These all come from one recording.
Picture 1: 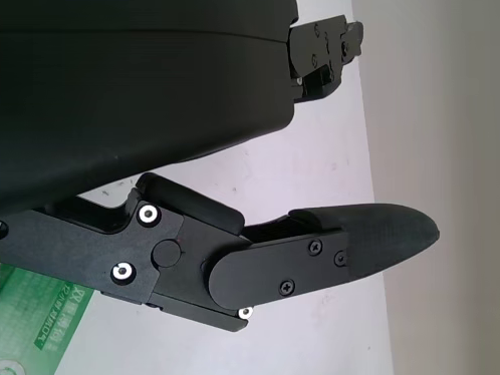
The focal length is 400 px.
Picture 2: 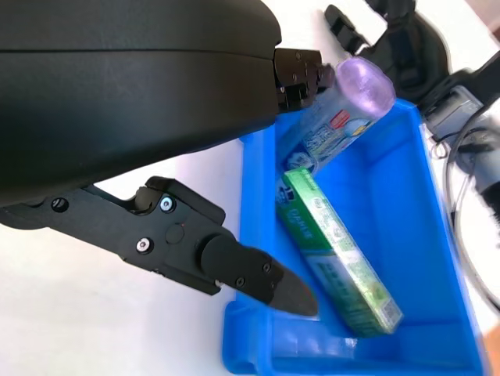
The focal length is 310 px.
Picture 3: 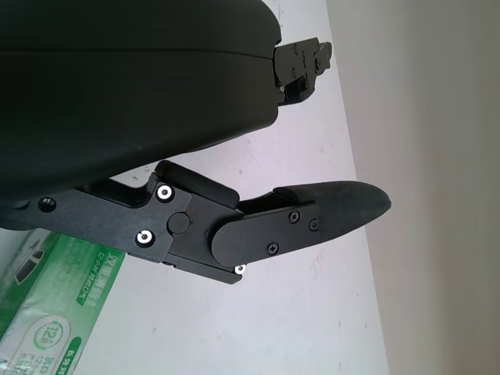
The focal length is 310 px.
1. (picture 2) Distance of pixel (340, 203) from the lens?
About 32.9 centimetres.
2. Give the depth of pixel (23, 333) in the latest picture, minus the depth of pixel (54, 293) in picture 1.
-2.1 centimetres.
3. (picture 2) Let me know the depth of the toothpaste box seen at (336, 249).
About 25.1 centimetres.
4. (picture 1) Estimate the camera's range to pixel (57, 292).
About 10.1 centimetres.
